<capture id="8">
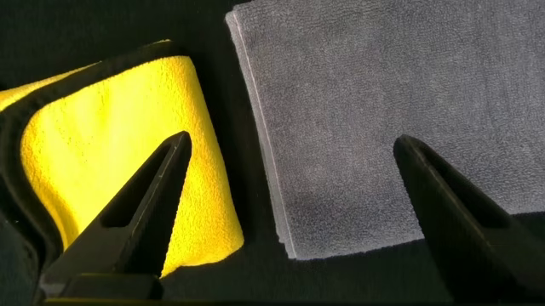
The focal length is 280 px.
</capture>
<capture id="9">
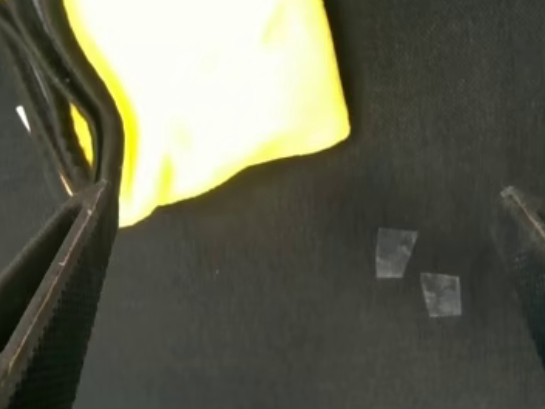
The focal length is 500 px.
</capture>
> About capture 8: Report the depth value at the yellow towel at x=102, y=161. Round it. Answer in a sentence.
The camera is 16 cm from the yellow towel at x=102, y=161.
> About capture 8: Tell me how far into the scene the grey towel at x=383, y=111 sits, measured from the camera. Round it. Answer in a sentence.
It's 19 cm away.
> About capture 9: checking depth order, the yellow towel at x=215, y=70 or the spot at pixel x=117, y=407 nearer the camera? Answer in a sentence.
The closer one is the yellow towel at x=215, y=70.
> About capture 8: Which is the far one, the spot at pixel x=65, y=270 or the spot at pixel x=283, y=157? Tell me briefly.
The spot at pixel x=283, y=157.
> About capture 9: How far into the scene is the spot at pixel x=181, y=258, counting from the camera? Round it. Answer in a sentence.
It's 29 cm away.
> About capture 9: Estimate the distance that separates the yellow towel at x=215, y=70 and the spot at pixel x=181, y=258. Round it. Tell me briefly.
~12 cm
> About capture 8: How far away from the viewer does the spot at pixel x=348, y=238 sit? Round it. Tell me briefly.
Maybe 20 cm.
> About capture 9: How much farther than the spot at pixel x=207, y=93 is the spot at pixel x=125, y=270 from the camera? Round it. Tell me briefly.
by 8 cm
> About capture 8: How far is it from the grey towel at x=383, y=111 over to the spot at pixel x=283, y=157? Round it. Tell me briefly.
Just about 8 cm.
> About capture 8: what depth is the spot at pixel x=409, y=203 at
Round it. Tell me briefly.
Roughly 19 cm.
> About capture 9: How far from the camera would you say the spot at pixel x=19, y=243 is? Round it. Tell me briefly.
30 cm from the camera.
